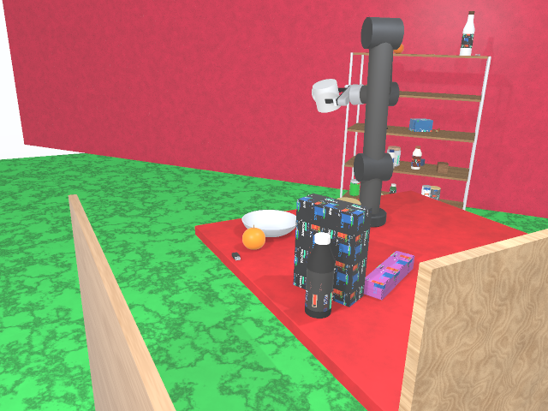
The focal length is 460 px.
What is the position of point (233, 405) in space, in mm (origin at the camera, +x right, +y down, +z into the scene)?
(-139, 682, 1560)

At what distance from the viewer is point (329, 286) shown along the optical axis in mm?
877

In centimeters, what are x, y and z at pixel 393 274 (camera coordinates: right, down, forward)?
(26.2, 15.1, 100.2)

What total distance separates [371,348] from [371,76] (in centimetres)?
77.5

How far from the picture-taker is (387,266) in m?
1.04

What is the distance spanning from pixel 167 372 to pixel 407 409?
4.239ft

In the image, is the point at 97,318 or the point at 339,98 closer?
the point at 97,318

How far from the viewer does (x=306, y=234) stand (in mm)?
960

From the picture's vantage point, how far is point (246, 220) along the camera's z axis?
4.312ft

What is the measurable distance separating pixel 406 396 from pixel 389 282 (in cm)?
39.0

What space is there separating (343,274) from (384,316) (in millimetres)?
114

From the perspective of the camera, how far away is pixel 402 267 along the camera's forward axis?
1038 mm

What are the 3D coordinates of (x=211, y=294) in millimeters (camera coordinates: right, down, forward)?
(-311, 438, 2258)

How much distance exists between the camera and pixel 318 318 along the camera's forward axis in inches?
35.19

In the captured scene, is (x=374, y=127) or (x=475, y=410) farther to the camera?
(x=374, y=127)

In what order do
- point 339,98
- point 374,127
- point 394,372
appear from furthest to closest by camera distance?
point 339,98, point 374,127, point 394,372

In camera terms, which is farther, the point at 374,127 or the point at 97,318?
the point at 374,127

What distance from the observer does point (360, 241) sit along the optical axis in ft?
2.97

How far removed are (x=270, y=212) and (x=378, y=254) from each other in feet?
1.16

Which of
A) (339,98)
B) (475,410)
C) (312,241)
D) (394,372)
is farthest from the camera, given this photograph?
(339,98)

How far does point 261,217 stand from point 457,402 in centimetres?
80.2

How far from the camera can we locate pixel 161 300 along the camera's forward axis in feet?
7.17

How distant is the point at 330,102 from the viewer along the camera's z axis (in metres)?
1.67
